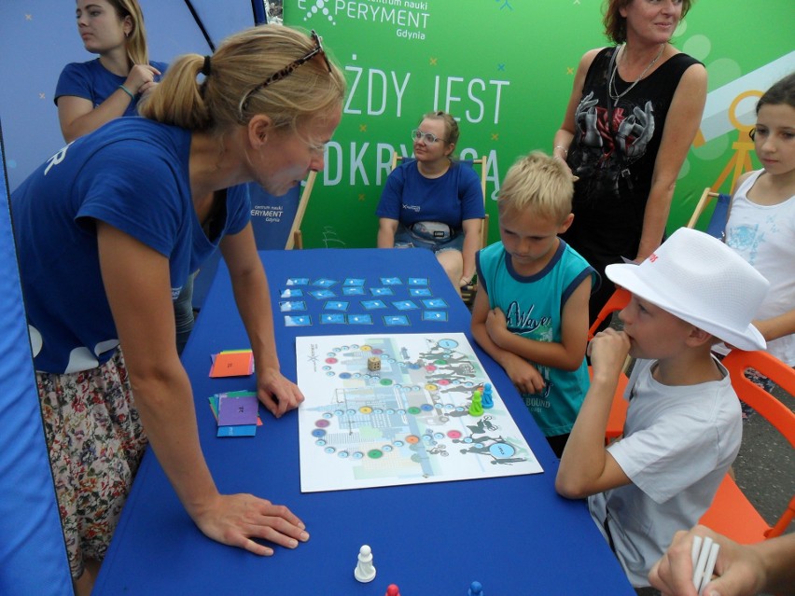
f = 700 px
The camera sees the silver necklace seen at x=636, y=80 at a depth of 2.02m.
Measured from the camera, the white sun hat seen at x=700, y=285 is 1.23m away.
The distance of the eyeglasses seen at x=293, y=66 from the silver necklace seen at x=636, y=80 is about 1.30m.
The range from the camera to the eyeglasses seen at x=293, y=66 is 1.08m.
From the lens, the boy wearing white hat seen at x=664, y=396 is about 1.33m away.
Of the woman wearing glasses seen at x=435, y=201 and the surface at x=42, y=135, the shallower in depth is the surface at x=42, y=135.
